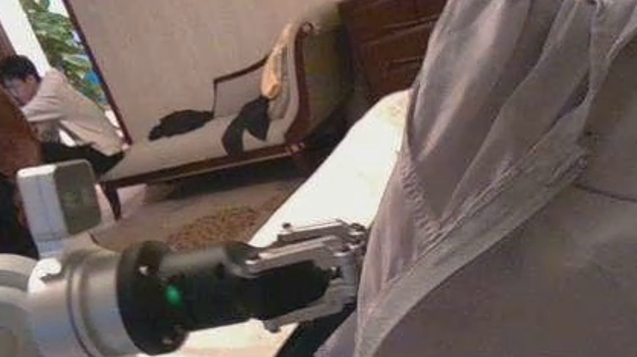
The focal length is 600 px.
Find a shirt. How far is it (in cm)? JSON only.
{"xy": [57, 109], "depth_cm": 356.8}
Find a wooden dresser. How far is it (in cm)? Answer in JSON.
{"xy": [388, 20], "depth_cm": 311.4}
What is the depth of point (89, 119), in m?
3.728
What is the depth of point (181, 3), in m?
4.045
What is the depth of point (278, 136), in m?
3.385
